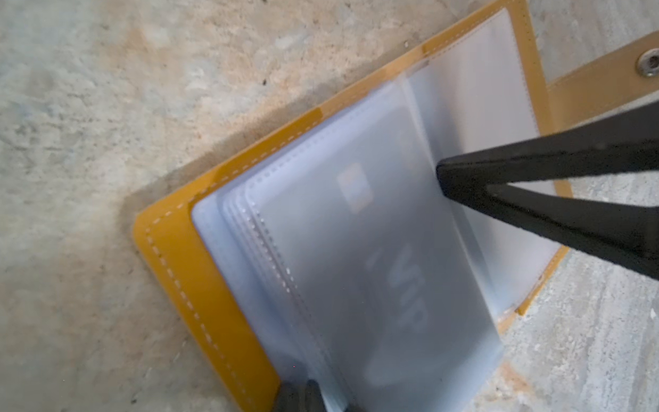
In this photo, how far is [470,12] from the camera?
0.470ft

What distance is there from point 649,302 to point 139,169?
0.278 metres

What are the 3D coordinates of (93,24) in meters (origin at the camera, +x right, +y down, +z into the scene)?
(-0.054, -0.039, 0.075)

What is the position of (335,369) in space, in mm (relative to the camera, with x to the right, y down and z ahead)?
(1, 41, 98)

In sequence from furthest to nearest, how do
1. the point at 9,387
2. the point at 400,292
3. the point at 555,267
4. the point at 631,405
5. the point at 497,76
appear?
1. the point at 631,405
2. the point at 555,267
3. the point at 497,76
4. the point at 400,292
5. the point at 9,387

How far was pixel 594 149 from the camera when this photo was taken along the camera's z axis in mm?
88

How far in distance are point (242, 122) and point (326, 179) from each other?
0.088 feet

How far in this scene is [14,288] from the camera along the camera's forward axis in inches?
2.67

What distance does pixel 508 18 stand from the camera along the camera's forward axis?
0.145 meters

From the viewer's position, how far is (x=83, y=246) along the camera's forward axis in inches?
2.92

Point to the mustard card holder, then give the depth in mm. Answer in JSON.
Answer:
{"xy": [190, 278], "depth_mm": 83}

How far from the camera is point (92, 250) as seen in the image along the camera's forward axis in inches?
2.96

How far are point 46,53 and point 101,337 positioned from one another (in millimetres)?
60

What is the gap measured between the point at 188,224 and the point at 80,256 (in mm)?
23

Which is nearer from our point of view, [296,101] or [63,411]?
[63,411]

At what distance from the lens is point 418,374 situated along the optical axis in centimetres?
11.4

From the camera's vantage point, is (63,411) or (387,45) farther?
(387,45)

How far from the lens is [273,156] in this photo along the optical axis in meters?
0.090
